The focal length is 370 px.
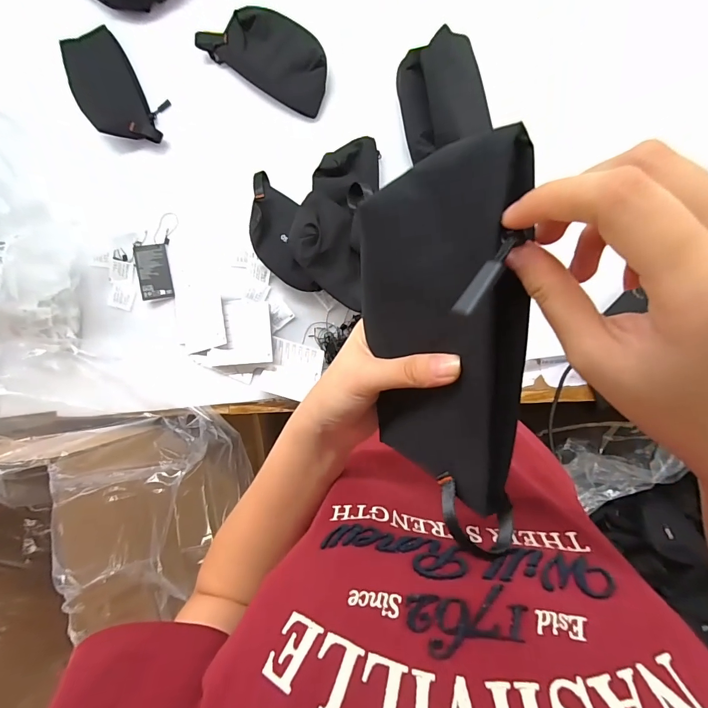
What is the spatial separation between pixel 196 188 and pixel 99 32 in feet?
1.06

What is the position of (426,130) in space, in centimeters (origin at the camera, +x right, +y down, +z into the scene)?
(9.8, -30.5, 52.3)

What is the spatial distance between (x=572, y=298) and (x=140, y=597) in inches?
27.32

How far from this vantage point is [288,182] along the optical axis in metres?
0.60

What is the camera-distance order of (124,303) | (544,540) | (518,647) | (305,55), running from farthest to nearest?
(124,303)
(305,55)
(544,540)
(518,647)

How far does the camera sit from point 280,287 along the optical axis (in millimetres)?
603

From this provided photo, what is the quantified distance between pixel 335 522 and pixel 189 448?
0.44 metres

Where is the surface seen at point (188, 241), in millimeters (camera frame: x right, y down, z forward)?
(-280, -188, 634)

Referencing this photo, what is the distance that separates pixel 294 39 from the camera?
573 millimetres

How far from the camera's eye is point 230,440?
60.5 centimetres

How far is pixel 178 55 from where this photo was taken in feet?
2.10

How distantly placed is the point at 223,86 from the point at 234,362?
45.2 centimetres

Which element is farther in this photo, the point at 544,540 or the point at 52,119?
the point at 52,119

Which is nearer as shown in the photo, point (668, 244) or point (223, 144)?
point (668, 244)

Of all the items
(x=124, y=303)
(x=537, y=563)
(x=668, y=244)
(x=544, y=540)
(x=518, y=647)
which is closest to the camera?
(x=668, y=244)

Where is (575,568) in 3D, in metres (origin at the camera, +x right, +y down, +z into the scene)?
(0.118, 0.115, 0.197)

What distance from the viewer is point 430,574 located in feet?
0.63

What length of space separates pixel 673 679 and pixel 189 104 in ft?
2.75

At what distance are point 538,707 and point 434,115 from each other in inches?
23.28

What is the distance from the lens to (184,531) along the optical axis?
1.784 ft

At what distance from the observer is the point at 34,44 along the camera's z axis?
0.62 metres

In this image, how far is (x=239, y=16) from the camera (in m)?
0.59
